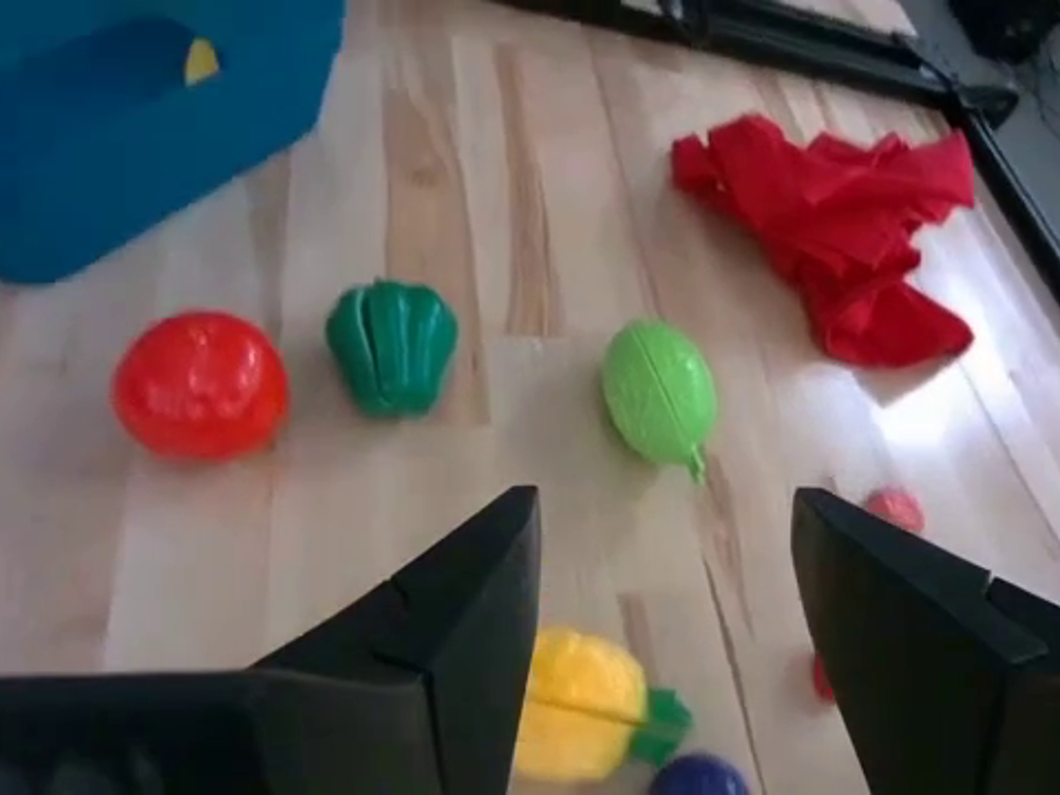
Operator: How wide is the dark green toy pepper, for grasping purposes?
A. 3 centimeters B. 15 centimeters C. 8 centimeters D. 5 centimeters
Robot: D
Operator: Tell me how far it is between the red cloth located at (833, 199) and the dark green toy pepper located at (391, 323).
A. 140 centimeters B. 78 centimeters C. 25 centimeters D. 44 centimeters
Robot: C
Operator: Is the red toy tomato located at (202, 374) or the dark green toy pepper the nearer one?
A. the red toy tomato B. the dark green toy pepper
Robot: A
